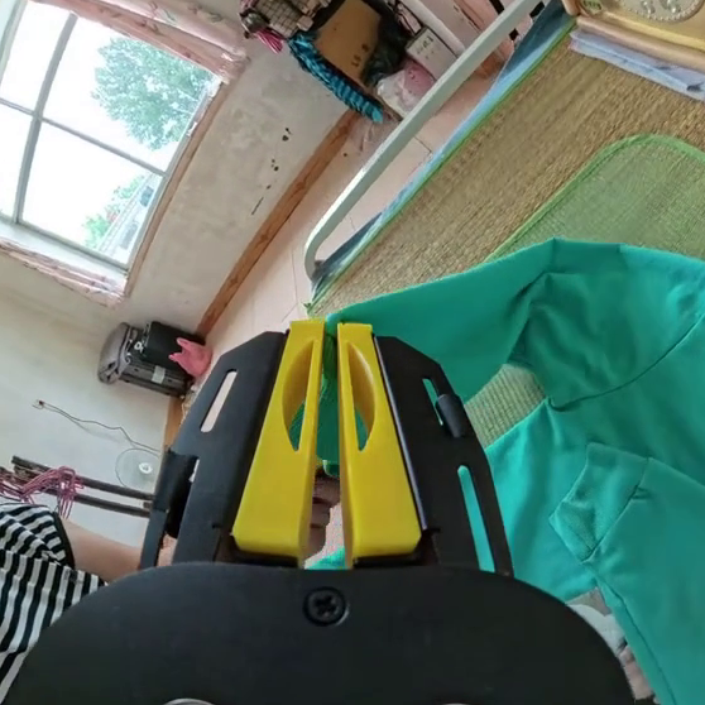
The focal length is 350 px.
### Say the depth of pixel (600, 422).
29.2cm

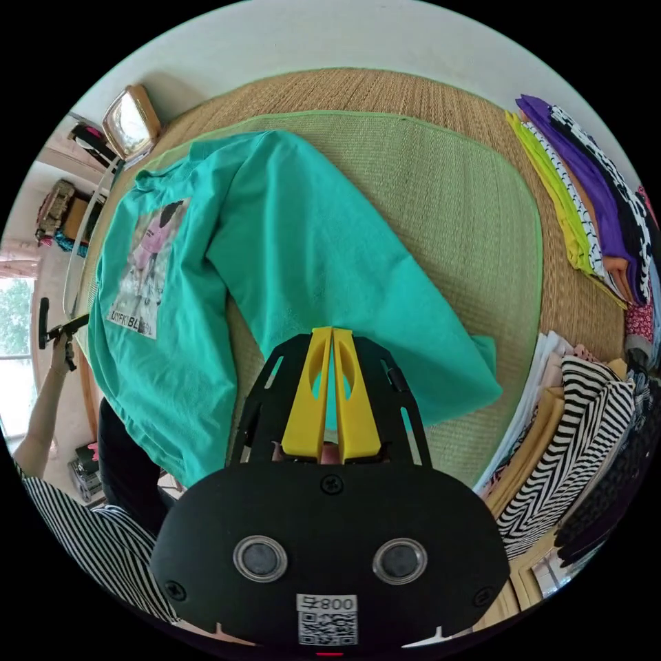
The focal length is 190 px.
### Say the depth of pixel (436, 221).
17.6cm

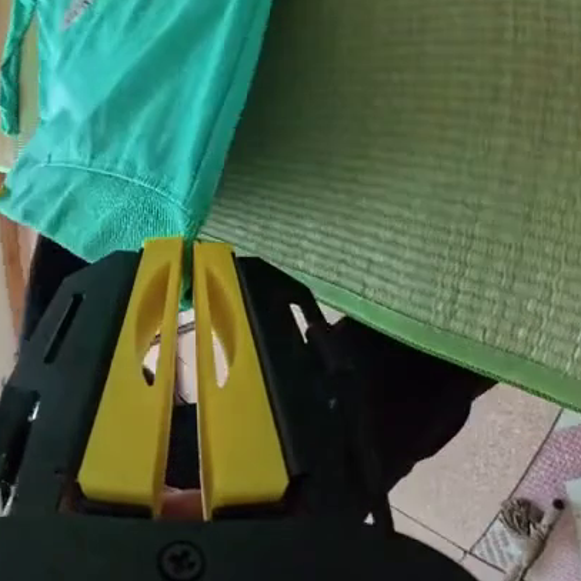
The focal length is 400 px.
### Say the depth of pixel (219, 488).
6.3cm

